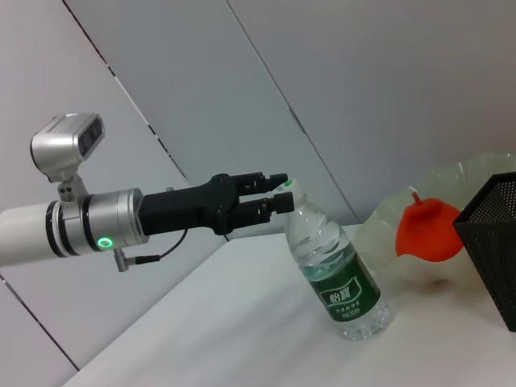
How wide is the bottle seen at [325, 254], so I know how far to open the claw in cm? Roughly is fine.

about 6 cm

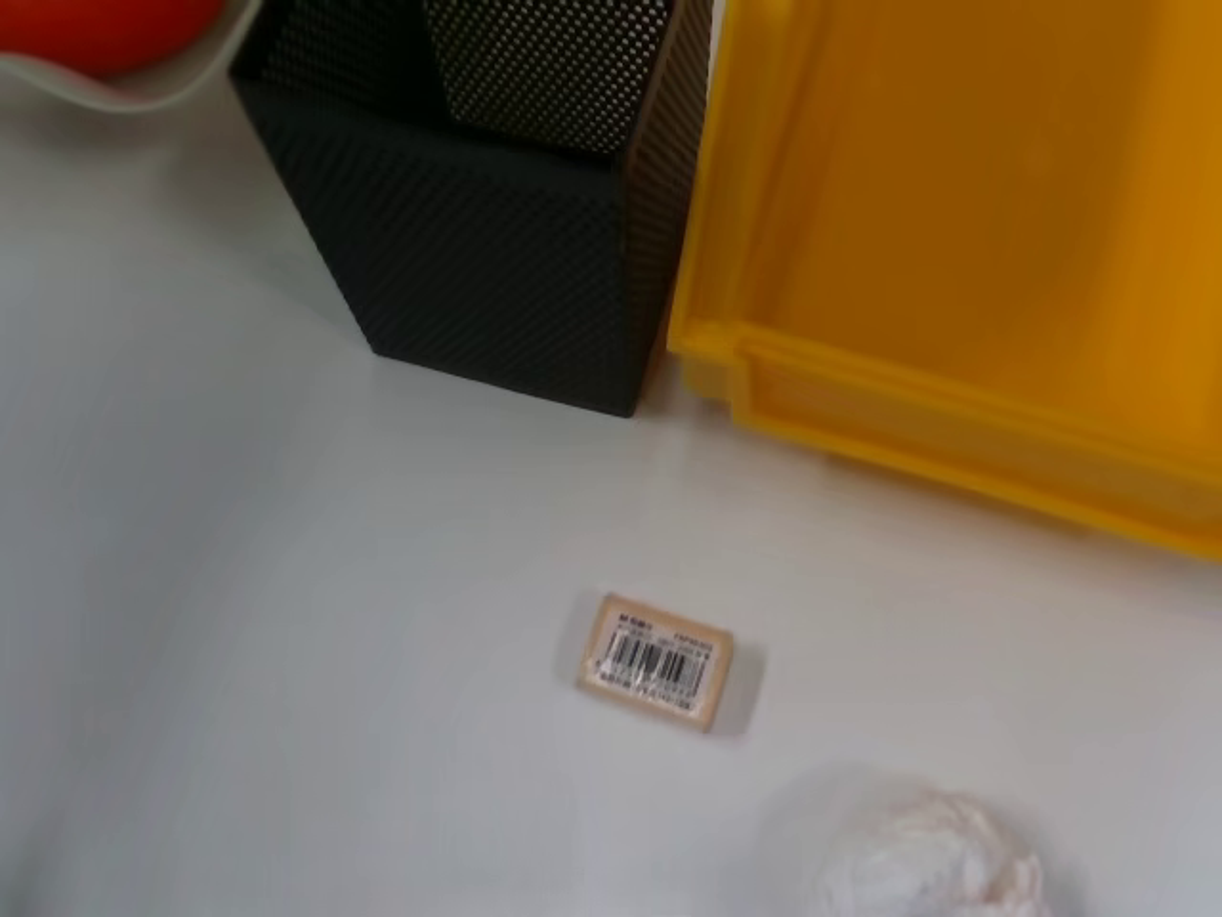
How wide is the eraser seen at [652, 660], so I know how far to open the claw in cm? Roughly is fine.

about 2 cm

